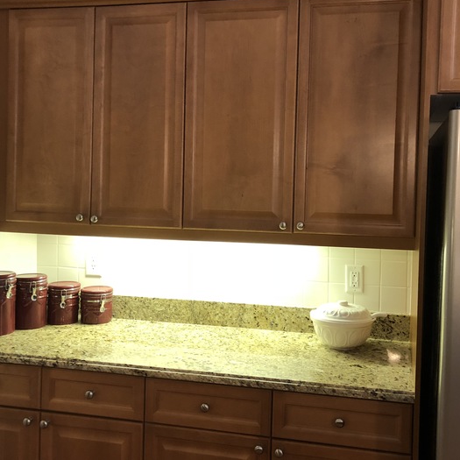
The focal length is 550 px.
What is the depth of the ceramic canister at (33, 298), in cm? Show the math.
Endpoints: (32, 273), (31, 329)
True span ≈ 24.8 cm
Apparent span = sqrt((32 - 31)^2 + (329 - 273)^2) = 56 px
Depth = focal length * true span / apparent span = 550 * 24.8 / 56 = 243.6 cm
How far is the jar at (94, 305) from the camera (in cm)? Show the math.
Endpoints: (96, 285), (96, 324)
True span ≈ 18.0 cm
Apparent span = 324 - 285 = 39 px
Depth = focal length * true span / apparent span = 550 * 18.0 / 39 = 253.8 cm
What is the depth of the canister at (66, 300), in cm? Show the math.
Endpoints: (64, 281), (63, 325)
True span ≈ 20.2 cm
Apparent span = sqrt((64 - 63)^2 + (325 - 281)^2) = 44 px
Depth = focal length * true span / apparent span = 550 * 20.2 / 44 = 252.5 cm
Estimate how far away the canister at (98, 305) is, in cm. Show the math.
Endpoints: (96, 285), (96, 324)
True span ≈ 18.0 cm
Apparent span = 324 - 285 = 39 px
Depth = focal length * true span / apparent span = 550 * 18.0 / 39 = 253.8 cm
